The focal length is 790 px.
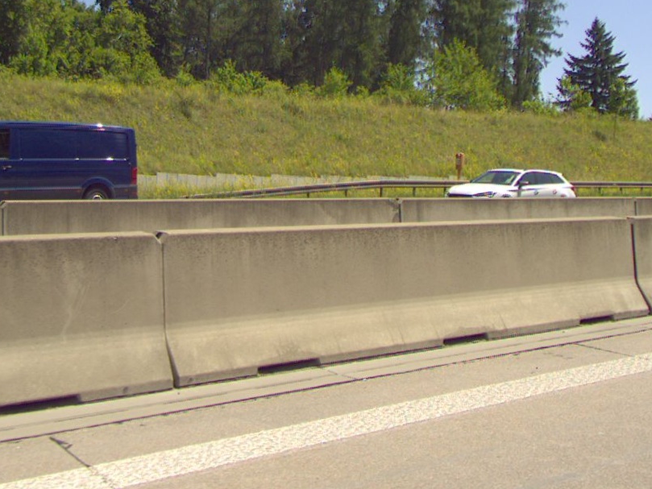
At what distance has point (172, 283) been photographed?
5577mm

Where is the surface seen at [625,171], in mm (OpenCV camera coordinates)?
(19000, -4725, 55955)

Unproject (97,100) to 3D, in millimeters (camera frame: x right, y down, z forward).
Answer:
(-10543, -6380, 35337)

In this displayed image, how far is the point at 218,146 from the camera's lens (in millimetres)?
36404

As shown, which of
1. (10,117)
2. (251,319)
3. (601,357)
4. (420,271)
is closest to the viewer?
(251,319)

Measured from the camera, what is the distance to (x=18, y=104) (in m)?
32.0

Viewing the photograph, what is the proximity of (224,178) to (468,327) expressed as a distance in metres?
21.7

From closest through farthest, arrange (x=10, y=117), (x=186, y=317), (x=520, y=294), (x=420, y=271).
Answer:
(x=186, y=317)
(x=420, y=271)
(x=520, y=294)
(x=10, y=117)

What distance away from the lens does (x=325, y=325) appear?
6.48 m

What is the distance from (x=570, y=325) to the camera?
321 inches

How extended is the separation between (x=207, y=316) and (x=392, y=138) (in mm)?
40181

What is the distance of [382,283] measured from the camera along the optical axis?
22.9ft

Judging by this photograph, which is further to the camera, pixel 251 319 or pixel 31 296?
pixel 251 319

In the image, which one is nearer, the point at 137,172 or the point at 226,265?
the point at 226,265

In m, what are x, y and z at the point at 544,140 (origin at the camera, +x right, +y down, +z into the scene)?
(13.99, -6.68, 55.37)

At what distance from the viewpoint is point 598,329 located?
7.92 metres

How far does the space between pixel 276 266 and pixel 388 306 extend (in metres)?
1.26

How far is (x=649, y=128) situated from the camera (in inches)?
2665

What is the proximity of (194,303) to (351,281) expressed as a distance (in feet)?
5.06

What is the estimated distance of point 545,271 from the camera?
334 inches

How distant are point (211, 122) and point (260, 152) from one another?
2.98 metres

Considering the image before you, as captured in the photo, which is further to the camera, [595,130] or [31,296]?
[595,130]

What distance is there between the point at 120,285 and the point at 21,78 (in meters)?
32.0
